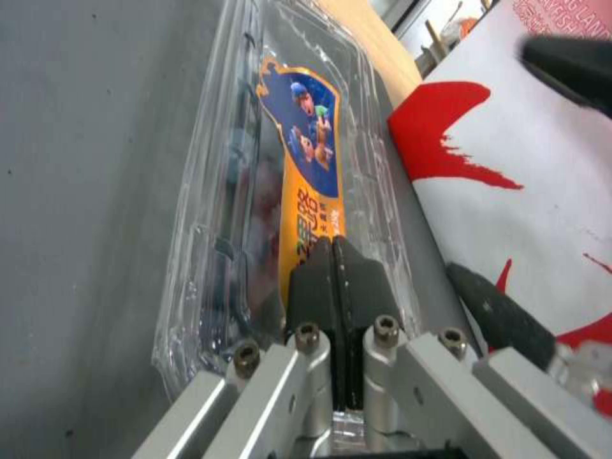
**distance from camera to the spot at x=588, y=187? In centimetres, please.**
Roughly 22.8 centimeters from the viewpoint.

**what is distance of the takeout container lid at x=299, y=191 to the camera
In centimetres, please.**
Estimated at 15.1 centimeters.

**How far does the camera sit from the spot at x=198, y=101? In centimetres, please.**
About 16.0 centimeters from the camera.

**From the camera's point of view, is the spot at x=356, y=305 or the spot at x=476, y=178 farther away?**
The spot at x=476, y=178.

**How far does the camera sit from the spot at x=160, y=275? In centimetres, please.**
The spot at x=160, y=275 sits about 11.1 centimeters away.

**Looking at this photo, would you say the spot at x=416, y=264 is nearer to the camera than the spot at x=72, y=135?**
No.

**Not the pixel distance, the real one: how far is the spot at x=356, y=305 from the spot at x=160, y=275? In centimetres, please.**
Estimated: 7.0 centimeters.

